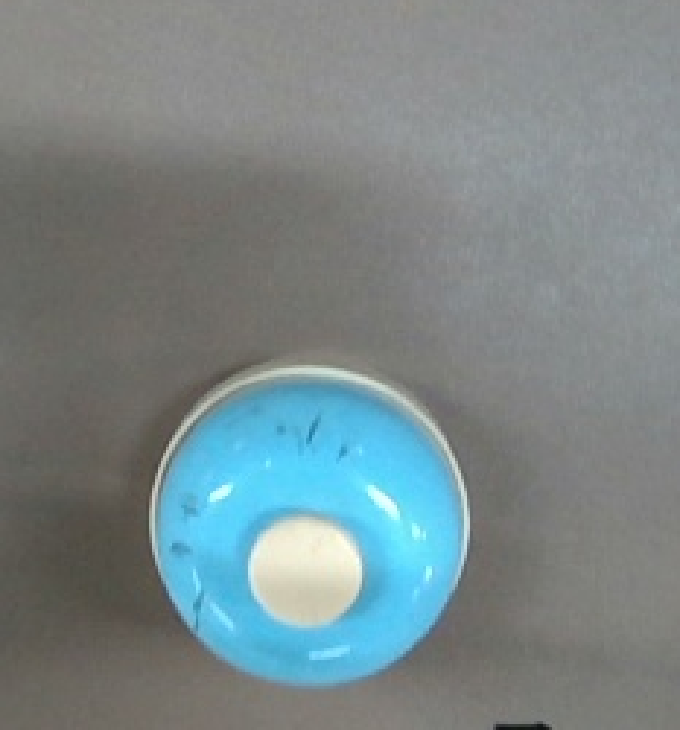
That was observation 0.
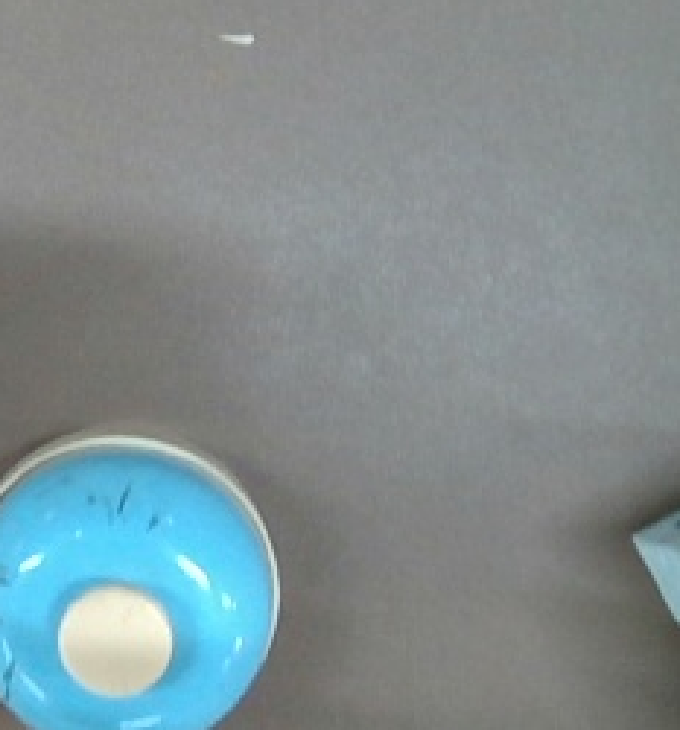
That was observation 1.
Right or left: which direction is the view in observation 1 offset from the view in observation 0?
Right

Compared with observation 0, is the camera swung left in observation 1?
No

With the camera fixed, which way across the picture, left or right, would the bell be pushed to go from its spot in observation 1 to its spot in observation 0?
Right

